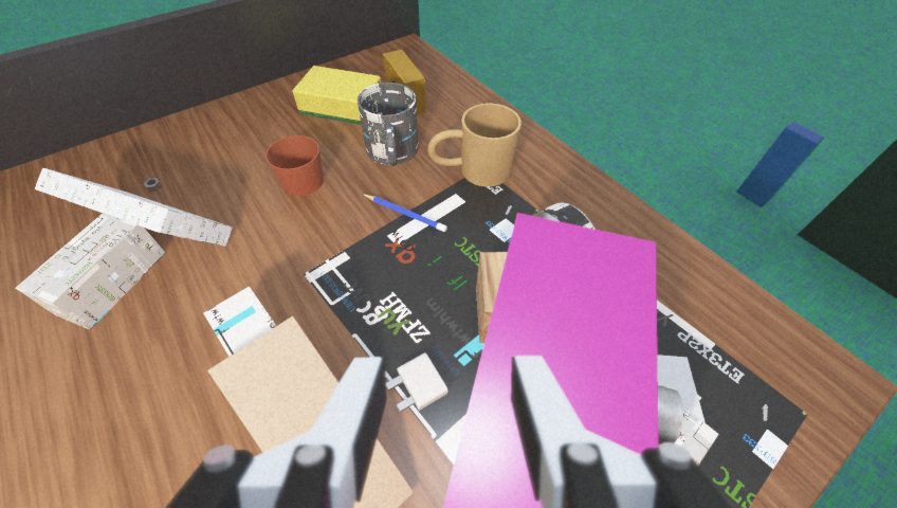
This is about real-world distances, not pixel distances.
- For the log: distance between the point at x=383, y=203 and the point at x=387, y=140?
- around 7.5 centimeters
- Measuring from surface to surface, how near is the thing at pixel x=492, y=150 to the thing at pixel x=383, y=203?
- around 7.3 centimeters
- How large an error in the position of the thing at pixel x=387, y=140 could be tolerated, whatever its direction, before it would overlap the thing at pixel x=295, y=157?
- around 6.2 centimeters
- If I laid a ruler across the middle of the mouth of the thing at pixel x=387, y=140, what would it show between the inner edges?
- around 6.8 centimeters
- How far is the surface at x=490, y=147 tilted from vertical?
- around 0°
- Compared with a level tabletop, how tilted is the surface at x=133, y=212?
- around 31°
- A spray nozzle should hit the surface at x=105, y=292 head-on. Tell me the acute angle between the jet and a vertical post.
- around 90°
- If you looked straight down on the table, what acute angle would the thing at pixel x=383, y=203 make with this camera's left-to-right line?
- around 28°
